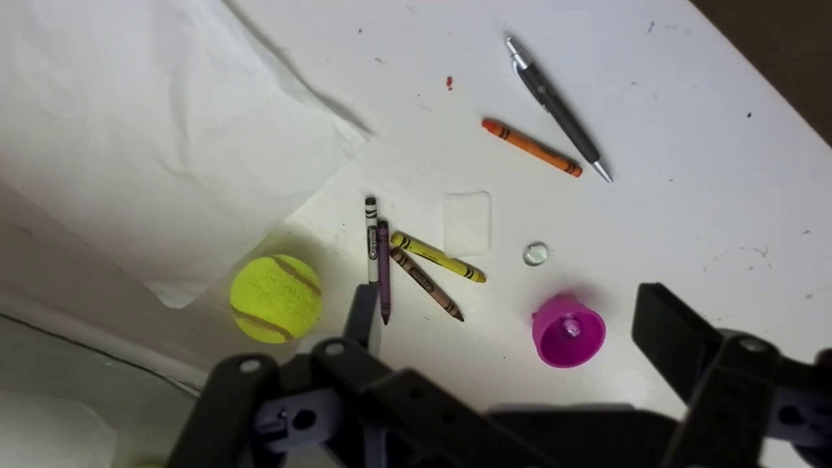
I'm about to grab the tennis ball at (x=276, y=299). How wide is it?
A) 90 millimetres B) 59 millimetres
B) 59 millimetres

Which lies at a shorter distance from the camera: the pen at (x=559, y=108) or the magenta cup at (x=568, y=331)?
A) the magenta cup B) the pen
B) the pen

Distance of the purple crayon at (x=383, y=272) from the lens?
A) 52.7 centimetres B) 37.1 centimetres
B) 37.1 centimetres

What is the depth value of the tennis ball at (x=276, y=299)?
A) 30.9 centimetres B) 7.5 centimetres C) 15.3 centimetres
A) 30.9 centimetres

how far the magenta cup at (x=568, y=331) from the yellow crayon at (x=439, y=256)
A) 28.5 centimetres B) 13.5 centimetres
B) 13.5 centimetres

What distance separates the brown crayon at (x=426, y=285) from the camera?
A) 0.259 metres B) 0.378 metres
B) 0.378 metres

